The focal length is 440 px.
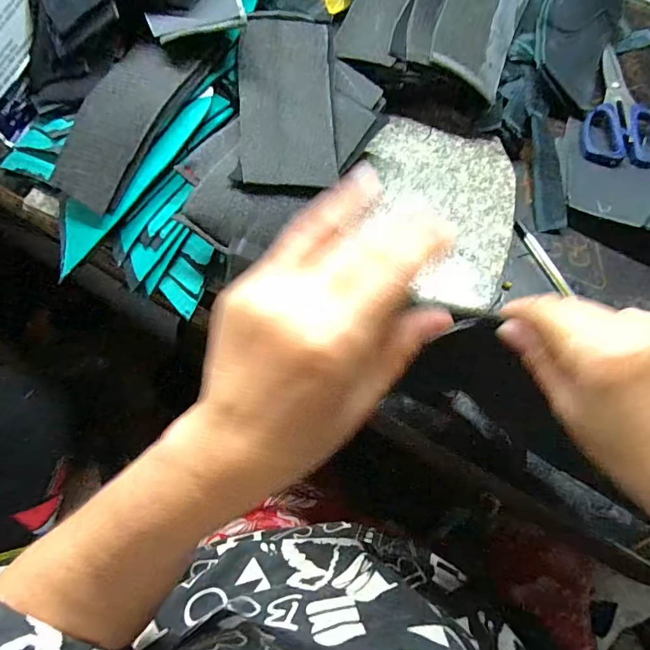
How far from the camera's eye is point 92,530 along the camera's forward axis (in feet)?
0.740

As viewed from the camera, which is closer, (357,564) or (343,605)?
(343,605)

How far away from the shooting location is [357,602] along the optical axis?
0.322 metres

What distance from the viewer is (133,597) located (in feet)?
0.791

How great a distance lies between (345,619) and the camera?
0.998ft

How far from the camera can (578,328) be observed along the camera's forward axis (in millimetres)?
212

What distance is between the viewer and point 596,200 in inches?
15.91

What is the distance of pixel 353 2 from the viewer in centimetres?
44.0

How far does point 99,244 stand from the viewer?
35.7 cm

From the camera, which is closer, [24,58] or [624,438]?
[624,438]

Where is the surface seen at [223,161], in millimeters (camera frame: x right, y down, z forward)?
(-79, -127, 340)

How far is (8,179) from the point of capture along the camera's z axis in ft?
1.338

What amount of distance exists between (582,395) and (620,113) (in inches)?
15.15

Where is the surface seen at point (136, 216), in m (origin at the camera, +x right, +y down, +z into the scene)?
(-0.153, -0.088, 0.357)

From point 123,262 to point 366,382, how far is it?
26.9cm

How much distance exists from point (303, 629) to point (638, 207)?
43.8 centimetres

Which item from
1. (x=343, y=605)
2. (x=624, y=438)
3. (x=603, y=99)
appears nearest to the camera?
(x=624, y=438)

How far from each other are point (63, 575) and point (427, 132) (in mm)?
442

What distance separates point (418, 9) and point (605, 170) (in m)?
0.242

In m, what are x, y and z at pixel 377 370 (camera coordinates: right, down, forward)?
(0.022, 0.019, 0.181)

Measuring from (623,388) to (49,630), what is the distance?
0.305m

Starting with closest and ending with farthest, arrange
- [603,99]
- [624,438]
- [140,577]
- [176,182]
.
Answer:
[624,438] → [140,577] → [176,182] → [603,99]
